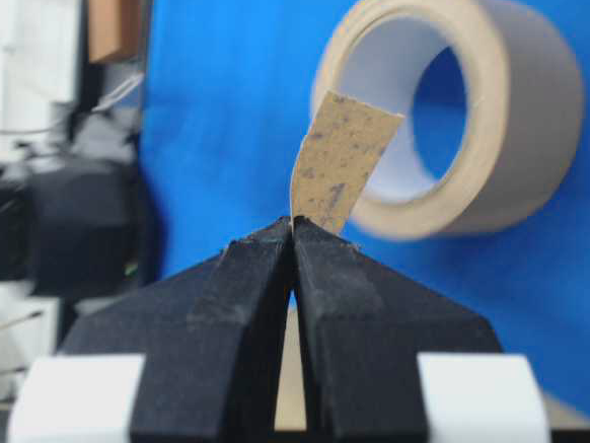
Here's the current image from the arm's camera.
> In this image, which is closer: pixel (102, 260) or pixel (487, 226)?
pixel (487, 226)
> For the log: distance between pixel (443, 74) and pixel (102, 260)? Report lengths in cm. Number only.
32.1
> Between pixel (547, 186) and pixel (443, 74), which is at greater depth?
pixel (443, 74)
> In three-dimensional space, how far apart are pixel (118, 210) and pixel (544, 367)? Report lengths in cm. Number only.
35.2
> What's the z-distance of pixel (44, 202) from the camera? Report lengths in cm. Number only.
47.1
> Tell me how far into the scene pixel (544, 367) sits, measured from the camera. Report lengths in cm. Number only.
25.3
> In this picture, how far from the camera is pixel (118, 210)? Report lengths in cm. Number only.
50.6
